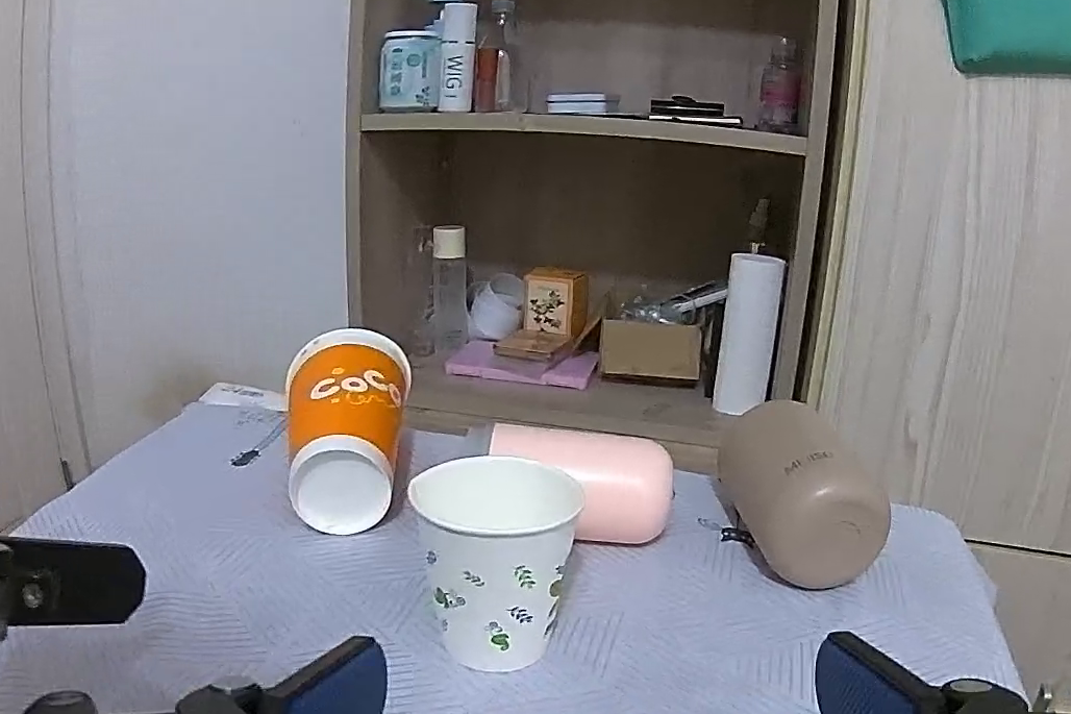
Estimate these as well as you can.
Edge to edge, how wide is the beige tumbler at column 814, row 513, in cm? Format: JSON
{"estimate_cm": 7}
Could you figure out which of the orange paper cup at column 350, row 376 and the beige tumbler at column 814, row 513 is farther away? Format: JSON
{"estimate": "orange paper cup"}
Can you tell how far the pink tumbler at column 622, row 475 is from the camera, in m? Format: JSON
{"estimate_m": 0.43}
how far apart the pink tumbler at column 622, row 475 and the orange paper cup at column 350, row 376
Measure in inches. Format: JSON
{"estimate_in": 7}
